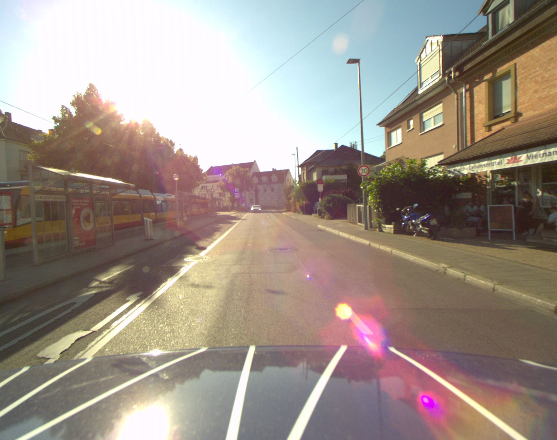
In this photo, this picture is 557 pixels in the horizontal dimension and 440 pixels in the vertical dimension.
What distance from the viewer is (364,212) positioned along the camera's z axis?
1676cm

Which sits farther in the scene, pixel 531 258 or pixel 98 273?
pixel 531 258

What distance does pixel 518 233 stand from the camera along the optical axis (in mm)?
10965

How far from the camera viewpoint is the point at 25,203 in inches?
253

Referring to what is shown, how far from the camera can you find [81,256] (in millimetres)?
8641

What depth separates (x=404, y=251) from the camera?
917 cm

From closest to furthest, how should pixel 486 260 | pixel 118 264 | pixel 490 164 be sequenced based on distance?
pixel 486 260
pixel 118 264
pixel 490 164

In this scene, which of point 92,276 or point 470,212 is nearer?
point 92,276

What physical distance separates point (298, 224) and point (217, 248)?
40.5ft

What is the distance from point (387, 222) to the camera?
13.5m

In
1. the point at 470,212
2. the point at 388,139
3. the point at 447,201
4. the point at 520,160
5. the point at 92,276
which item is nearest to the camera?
the point at 92,276

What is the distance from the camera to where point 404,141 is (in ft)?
63.2

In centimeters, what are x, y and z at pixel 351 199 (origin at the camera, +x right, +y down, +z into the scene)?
(714, -208, 2821)

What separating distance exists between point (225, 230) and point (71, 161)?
55.6 ft

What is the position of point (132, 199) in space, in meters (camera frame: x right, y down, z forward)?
(-12.45, -1.77, 21.70)

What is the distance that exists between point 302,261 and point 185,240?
26.2 ft

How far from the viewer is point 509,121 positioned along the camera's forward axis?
11508 millimetres

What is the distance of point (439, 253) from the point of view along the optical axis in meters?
8.54

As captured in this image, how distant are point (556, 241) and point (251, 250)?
8.79 m

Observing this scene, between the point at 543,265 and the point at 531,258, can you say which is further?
the point at 531,258

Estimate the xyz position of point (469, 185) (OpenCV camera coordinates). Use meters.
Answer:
(8.44, -1.57, 13.04)

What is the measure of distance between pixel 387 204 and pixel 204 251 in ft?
28.5

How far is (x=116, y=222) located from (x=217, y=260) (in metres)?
14.5
